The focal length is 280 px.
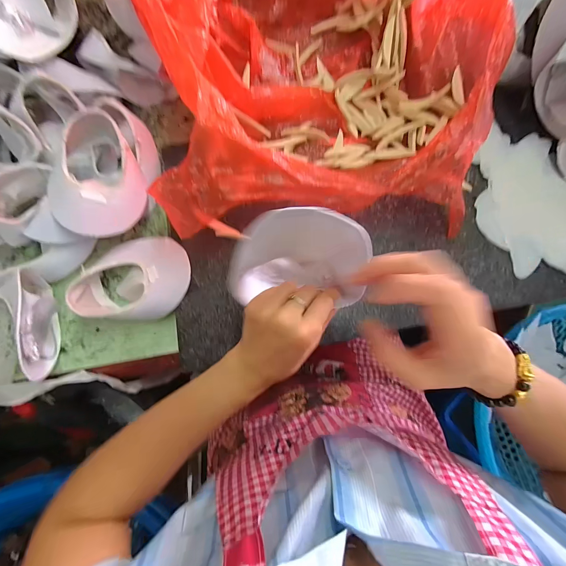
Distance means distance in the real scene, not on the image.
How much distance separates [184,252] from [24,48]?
1.149ft

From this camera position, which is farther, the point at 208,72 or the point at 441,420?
the point at 441,420

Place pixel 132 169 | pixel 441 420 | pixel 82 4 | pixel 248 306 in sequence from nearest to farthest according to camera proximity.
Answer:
pixel 248 306 → pixel 132 169 → pixel 82 4 → pixel 441 420

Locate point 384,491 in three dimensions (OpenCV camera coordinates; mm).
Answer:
(79, 162, 220)

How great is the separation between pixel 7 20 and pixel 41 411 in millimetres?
994

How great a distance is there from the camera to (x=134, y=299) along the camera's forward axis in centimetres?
37.0

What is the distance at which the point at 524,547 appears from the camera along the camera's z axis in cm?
17.2

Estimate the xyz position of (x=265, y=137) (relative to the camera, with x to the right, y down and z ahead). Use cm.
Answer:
(-2.7, -22.2, 43.3)

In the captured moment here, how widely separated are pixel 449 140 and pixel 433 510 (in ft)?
1.260

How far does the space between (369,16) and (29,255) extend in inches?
24.73

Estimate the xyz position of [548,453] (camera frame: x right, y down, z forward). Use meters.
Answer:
(0.254, 0.163, 0.271)

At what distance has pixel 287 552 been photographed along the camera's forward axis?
17.9 centimetres

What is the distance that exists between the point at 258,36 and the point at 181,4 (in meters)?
0.150

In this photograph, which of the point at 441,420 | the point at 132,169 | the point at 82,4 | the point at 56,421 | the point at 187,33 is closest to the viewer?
the point at 187,33

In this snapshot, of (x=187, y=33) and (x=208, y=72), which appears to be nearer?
(x=187, y=33)

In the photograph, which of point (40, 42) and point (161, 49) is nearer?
point (161, 49)

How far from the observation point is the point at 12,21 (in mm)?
367

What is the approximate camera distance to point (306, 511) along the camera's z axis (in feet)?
0.658

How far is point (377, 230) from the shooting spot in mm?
402

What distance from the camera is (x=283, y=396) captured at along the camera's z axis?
390 millimetres

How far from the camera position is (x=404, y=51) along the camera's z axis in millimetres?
421

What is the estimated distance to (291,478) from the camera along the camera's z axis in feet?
0.817

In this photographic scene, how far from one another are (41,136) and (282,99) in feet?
1.096
